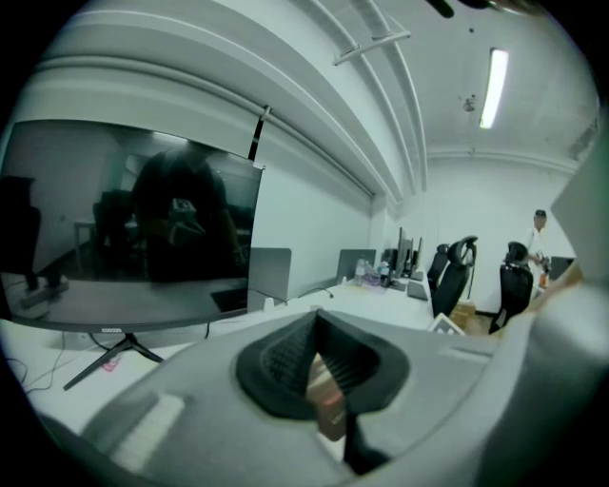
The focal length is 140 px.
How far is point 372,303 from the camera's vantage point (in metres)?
0.64

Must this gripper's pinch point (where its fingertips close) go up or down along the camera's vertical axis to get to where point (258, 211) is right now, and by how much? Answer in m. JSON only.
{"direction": "up", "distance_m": 0.199}

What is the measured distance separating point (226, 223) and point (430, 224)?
2.58 meters

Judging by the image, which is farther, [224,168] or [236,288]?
[236,288]

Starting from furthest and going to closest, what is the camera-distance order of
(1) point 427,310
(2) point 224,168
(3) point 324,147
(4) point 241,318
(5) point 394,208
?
(5) point 394,208, (3) point 324,147, (1) point 427,310, (4) point 241,318, (2) point 224,168

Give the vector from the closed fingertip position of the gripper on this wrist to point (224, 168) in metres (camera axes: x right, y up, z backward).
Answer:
(-0.154, 0.181, -0.106)

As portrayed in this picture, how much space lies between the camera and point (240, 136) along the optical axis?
0.54 meters

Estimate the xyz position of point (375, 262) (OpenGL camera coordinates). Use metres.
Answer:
(0.781, -0.249, -1.537)

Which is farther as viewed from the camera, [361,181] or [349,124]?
[361,181]

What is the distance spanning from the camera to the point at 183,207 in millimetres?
182

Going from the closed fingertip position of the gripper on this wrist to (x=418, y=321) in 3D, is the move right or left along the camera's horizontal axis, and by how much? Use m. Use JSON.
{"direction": "right", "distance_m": 0.466}

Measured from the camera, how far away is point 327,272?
1.12 metres

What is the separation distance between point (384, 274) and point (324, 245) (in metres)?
0.61

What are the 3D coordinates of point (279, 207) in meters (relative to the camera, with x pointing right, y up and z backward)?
(-0.149, 0.181, -0.750)

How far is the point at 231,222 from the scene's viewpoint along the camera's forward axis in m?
0.24

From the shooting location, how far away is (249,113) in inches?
21.06

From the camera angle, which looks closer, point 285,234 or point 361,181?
point 285,234

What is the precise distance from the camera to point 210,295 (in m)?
0.23

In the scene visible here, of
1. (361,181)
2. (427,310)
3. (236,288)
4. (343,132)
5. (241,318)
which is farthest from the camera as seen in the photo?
(361,181)

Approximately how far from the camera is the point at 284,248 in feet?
1.72

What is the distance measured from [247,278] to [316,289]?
818 millimetres

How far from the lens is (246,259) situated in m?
0.28

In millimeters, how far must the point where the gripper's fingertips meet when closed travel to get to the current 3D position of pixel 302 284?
849

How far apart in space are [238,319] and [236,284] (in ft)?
0.86

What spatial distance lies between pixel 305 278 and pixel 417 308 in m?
0.68

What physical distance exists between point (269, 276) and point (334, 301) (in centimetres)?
35.7

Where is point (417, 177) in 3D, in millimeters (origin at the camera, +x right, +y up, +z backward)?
(1807, 1052, -1893)
